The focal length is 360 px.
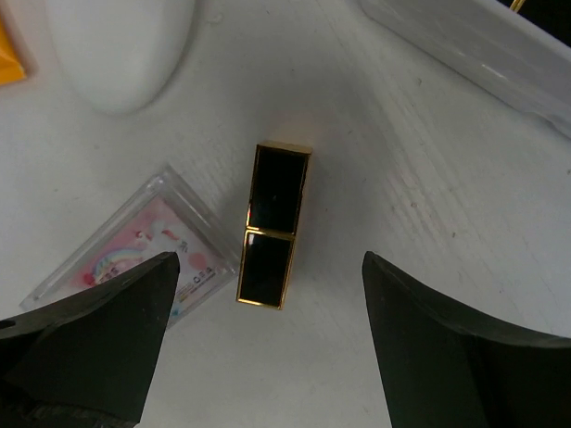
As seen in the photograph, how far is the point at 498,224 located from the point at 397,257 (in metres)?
0.048

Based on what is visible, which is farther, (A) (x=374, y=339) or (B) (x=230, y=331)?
(B) (x=230, y=331)

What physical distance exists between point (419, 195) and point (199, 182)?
0.105 meters

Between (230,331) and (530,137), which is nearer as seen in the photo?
(530,137)

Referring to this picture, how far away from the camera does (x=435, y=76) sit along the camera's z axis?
0.154 meters

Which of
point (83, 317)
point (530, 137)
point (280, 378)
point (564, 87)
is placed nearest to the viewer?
point (83, 317)

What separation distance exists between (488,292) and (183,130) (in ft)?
0.553

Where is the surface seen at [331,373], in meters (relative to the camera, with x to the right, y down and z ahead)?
(0.026, 0.090, 0.203)

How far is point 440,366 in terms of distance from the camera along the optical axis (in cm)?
7.5

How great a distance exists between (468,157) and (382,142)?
0.127ft

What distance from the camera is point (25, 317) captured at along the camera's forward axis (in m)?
0.081

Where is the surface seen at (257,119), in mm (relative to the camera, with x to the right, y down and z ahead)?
(-13, -43, 167)

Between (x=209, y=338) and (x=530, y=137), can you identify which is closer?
(x=530, y=137)

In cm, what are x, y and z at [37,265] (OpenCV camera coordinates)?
(-14.1, 2.9, 20.4)

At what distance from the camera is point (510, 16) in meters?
0.085

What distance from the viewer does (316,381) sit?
0.205 metres

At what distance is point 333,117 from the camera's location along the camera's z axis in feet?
0.535

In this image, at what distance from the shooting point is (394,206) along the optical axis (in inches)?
6.75

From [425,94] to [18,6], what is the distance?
0.613 ft

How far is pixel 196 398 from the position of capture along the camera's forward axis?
0.219 metres

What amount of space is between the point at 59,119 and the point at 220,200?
88 millimetres

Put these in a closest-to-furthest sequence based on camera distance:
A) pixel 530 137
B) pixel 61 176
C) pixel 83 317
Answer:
pixel 83 317 < pixel 530 137 < pixel 61 176

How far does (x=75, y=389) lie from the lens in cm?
7.7
